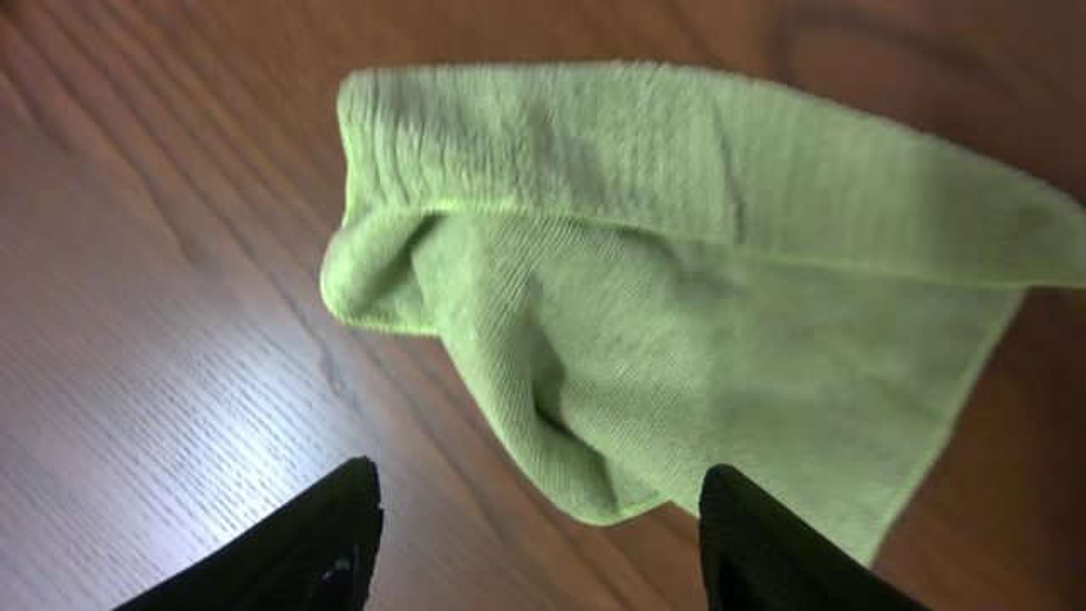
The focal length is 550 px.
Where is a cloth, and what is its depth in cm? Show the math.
Position in the image: (715, 270)
Edges: (327, 252), (991, 344)
Apparent size = √((991 - 327)² + (344 - 252)²) = 670 px
Actual size ≈ 28.1 cm
Depth = focal length × actual size / apparent size = 550 × 28.1 / 670 = 23.1 cm
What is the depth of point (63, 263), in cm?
24.1
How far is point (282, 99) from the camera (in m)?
0.239
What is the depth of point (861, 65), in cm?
23.2
